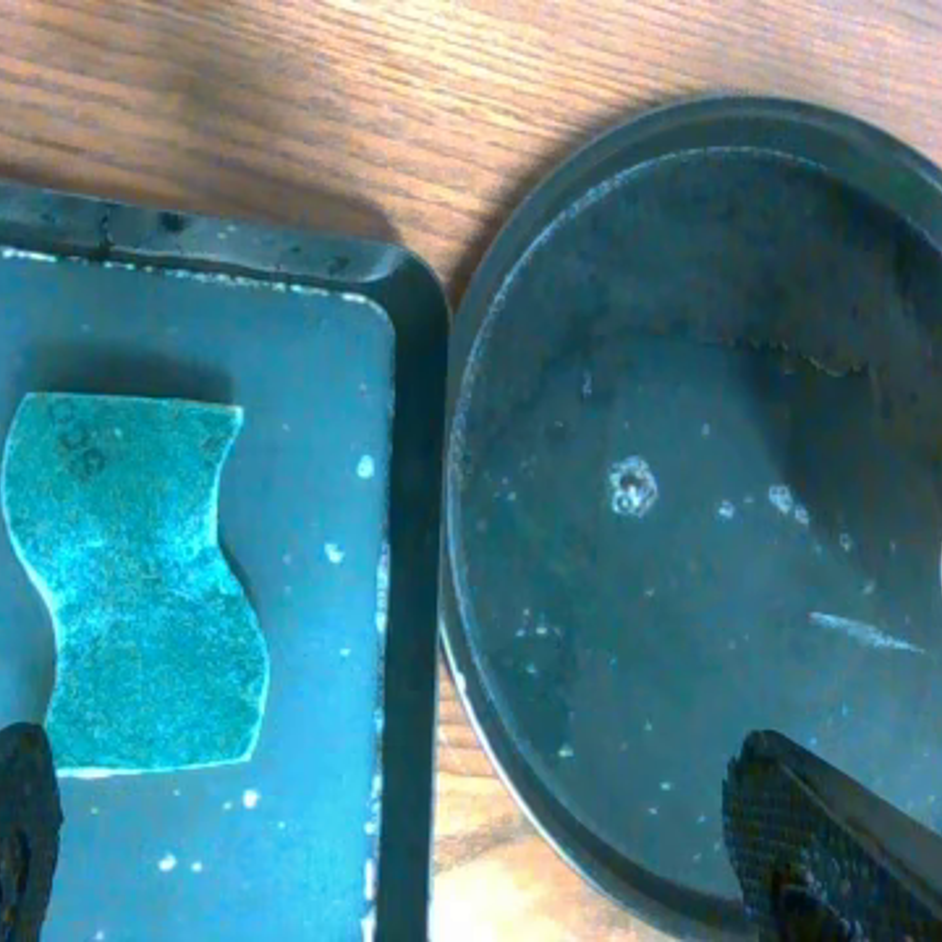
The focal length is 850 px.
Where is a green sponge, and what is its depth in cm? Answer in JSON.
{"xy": [111, 456], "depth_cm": 26.3}
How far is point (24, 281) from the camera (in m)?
0.282
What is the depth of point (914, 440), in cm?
39.9
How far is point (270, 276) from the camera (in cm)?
30.9
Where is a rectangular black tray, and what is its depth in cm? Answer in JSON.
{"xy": [58, 249], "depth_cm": 28.6}
